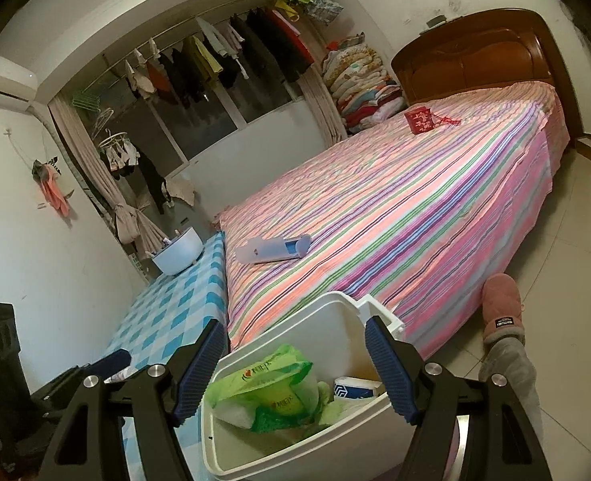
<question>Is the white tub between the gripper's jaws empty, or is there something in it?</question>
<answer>It's partly filled, with a green plastic bag and a few other things inside.</answer>
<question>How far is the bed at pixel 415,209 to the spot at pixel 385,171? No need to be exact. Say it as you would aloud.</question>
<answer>nine inches</answer>
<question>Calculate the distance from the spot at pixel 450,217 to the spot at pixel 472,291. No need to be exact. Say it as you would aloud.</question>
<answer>eight inches</answer>
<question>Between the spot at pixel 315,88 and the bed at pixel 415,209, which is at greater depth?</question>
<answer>the spot at pixel 315,88</answer>
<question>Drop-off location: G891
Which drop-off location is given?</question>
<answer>The drop-off location is G891.</answer>
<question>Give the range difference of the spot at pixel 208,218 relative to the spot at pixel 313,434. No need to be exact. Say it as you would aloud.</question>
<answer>ninety-three inches</answer>
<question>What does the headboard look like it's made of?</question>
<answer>It looks like polished dark brown wood.</answer>
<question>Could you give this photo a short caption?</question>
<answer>A robot's gripper reaches over a white tub in a bedroom with laundry hanging by the window.</answer>
